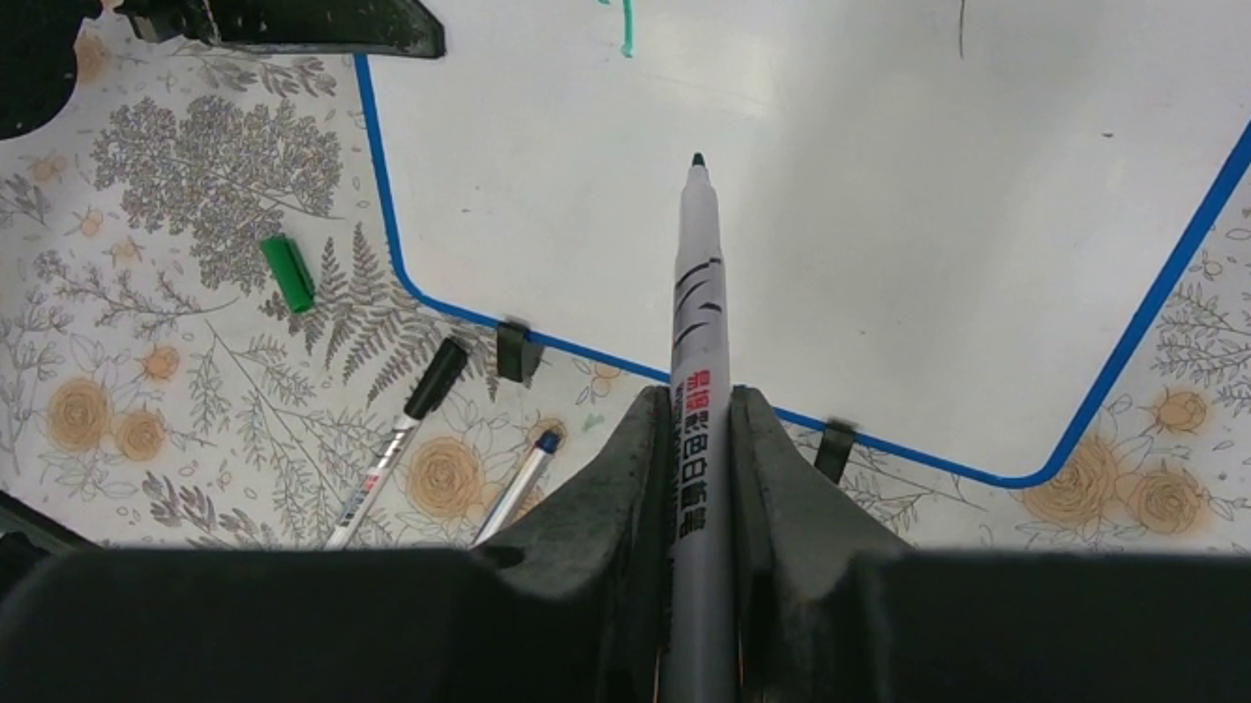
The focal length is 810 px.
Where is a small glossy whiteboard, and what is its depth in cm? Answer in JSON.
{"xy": [970, 81], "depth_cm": 23.2}
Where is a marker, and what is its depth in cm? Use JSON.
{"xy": [706, 522], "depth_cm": 10.8}
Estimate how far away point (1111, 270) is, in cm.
25.5
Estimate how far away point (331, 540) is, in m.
0.403
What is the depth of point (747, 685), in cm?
9.0
